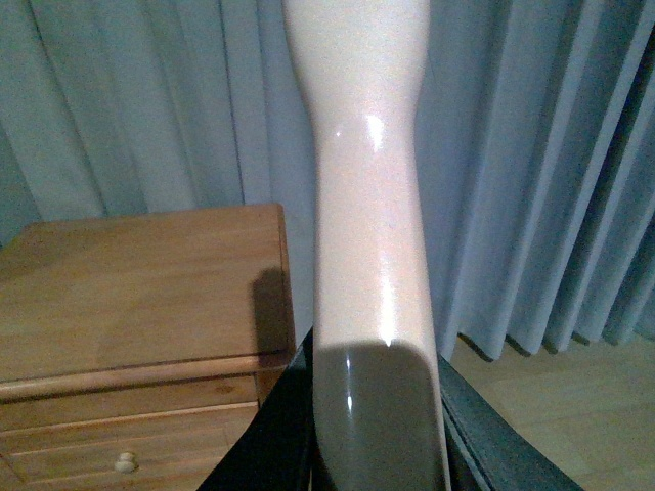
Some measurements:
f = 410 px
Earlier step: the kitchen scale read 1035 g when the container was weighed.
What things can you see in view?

A glossy pale object, dark gripper fingers, a wooden drawer unit, curtains and the floor

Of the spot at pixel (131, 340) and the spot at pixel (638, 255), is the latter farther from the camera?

Yep.

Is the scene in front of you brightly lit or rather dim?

The scene is rather dim, with some shadows.

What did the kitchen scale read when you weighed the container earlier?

The kitchen scale read 1035 g.

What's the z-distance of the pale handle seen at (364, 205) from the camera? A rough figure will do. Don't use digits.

Three inches.

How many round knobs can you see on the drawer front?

One

